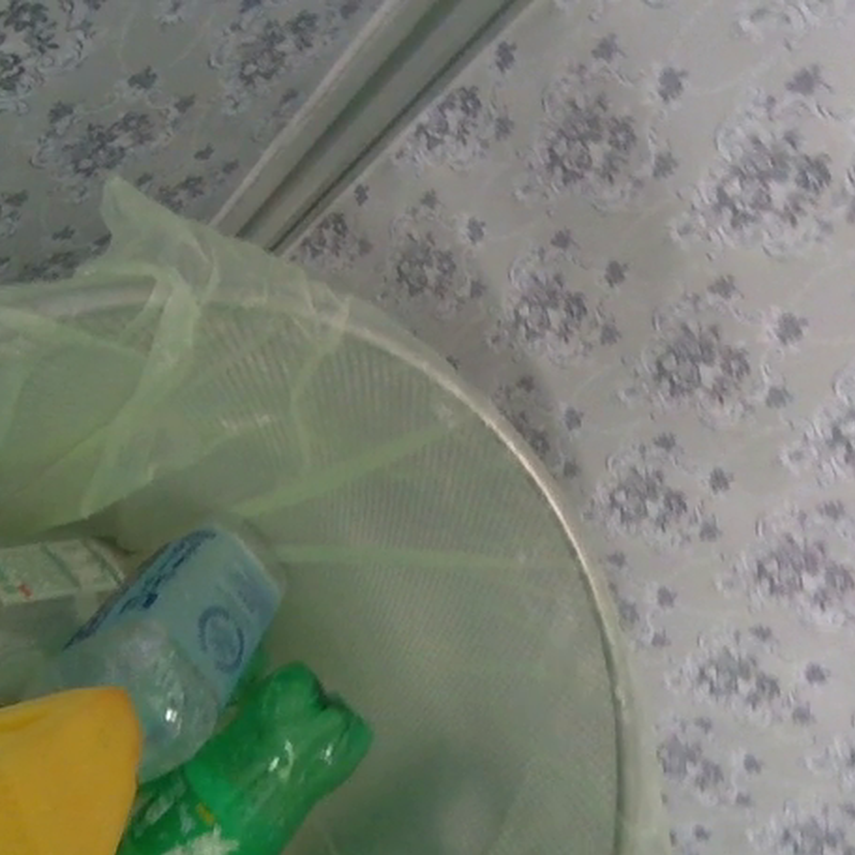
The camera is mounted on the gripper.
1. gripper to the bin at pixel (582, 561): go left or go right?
Right.
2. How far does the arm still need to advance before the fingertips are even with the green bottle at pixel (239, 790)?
6.0 inches.
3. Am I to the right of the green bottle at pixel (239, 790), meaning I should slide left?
Yep.
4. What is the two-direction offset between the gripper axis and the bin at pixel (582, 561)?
Right by 1.2 inches, then down by 3.3 inches.
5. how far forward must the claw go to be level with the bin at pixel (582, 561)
6.4 inches.
